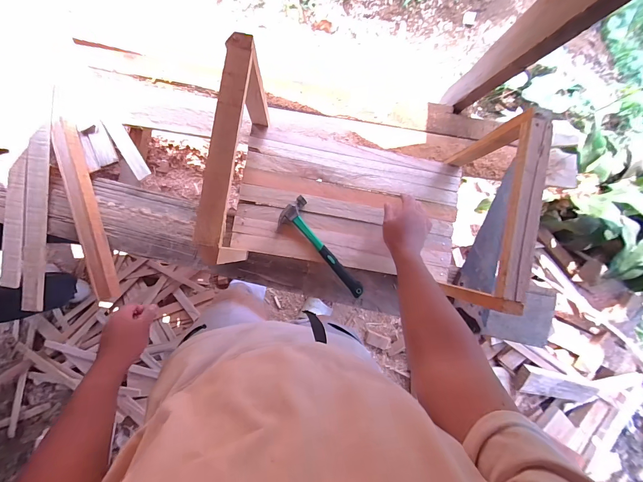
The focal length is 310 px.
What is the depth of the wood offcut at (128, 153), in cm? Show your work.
Edge pixels: (108, 118), (144, 179)
True size ≈ 16.1 cm
Size in pixels = √((144 − 108)² + (179 − 118)²) = 71 px
Distance from the camera = focal length × true size / size in pixels = 310 × 16.1 / 71 = 70.3 cm
